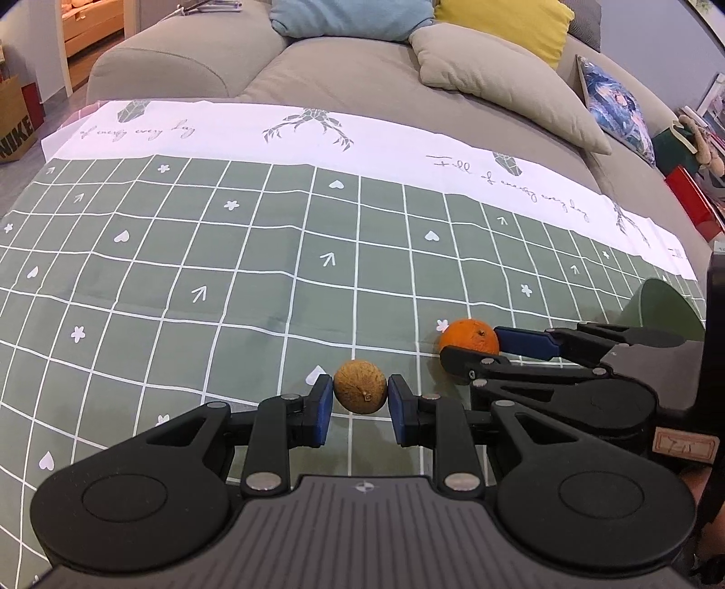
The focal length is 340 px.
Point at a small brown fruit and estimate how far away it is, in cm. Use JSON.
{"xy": [360, 392], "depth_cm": 14.7}
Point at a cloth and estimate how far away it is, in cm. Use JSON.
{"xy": [227, 281], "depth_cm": 24.0}
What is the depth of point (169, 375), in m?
0.192
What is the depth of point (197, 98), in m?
0.424
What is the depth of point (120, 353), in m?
0.191
